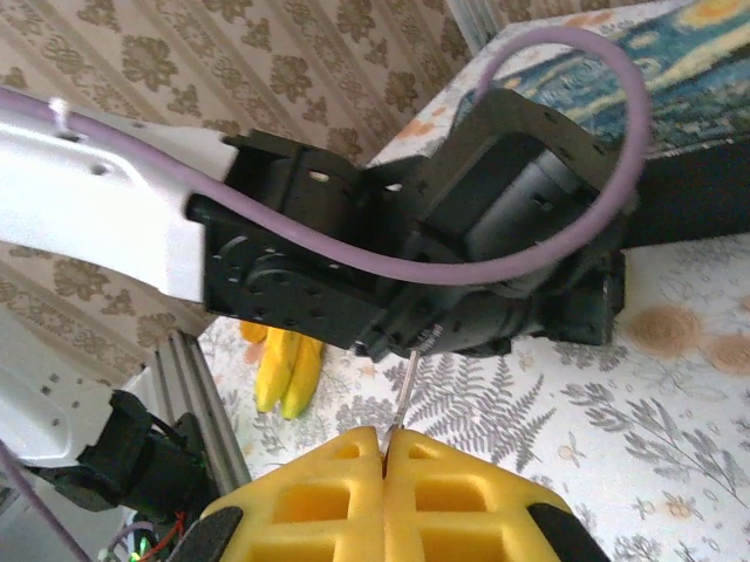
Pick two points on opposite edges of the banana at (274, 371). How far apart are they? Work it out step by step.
True size ≈ 3.0 cm
Edge pixels: (260, 368), (290, 375)
Apparent size = sqrt((290 - 260)^2 + (375 - 368)^2) = 31 px
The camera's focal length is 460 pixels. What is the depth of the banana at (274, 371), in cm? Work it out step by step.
Depth = focal length * true size / apparent size = 460 * 3.0 / 31 = 44.5 cm
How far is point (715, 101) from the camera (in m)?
0.283
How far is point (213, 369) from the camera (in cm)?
59.3
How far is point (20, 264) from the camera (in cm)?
60.3
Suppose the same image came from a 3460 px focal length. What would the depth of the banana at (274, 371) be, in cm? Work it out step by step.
Depth = focal length * true size / apparent size = 3460 * 3.0 / 31 = 334.8 cm
